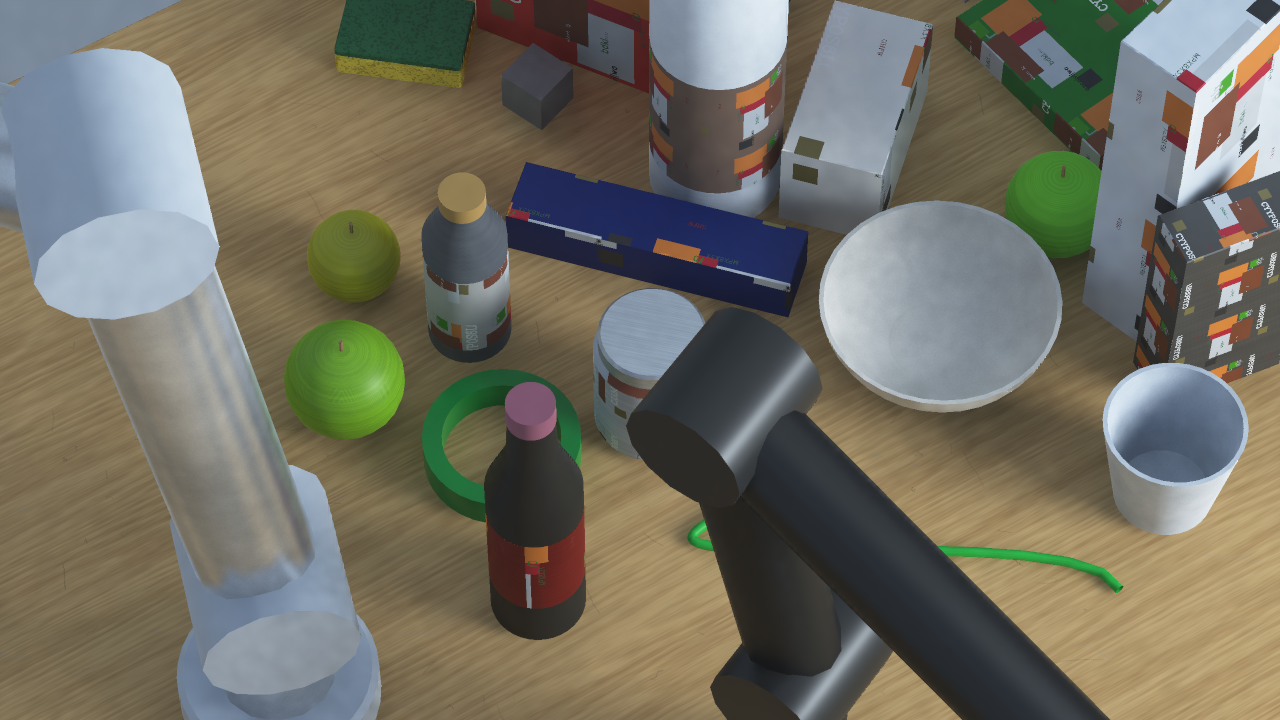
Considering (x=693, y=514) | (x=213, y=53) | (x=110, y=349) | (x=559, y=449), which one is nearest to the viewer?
(x=110, y=349)

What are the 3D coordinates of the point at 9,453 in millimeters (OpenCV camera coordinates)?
(-403, 60, 2897)

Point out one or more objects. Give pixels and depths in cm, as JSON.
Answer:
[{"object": "box", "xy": [1216, 284], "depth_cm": 280.8}, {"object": "bottle", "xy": [535, 522], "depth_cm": 270.4}]

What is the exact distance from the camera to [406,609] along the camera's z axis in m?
2.835

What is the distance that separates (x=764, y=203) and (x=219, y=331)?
2.170 feet

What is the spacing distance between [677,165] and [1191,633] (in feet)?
1.483

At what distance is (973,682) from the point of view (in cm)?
241.2

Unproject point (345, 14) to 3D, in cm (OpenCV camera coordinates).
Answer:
(-19.8, -23.3, 305.1)

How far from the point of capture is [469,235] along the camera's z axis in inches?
111.36

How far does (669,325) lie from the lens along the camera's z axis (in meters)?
2.830

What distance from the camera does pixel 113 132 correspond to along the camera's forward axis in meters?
2.273

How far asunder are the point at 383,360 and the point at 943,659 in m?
0.575

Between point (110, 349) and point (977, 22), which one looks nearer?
point (110, 349)

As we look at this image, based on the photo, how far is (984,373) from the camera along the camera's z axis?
9.588ft

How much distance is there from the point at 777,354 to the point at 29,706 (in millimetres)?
632

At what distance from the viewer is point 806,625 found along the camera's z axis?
2540 mm

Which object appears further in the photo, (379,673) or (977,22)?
(977,22)

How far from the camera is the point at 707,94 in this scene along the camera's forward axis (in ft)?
9.395
